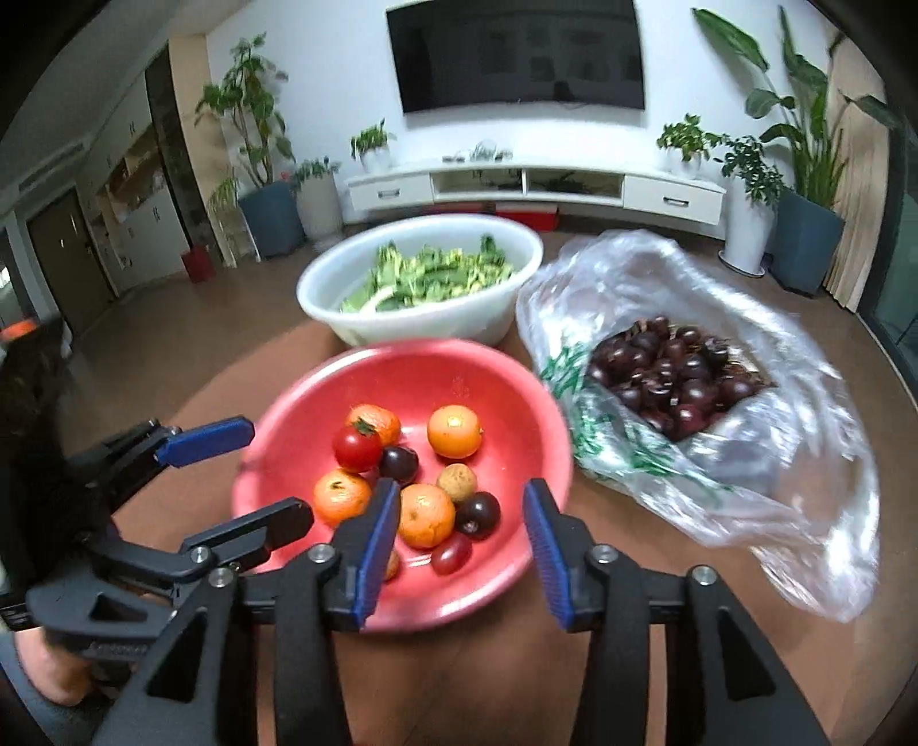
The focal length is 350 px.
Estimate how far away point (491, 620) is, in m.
0.17
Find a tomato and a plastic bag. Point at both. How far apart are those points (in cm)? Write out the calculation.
Tomato: pixel (358, 449), depth: about 20.1 cm
Plastic bag: pixel (731, 498), depth: about 14.4 cm
Offset across the image: about 20.9 cm
Depth offset = 20.1 - 14.4 = 5.7 cm
Straight-line distance = sqrt(offset across the image^2 + depth offset^2) = sqrt(20.9^2 + 5.7^2) = 21.7 cm
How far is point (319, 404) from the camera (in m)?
0.24
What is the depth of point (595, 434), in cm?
19.4
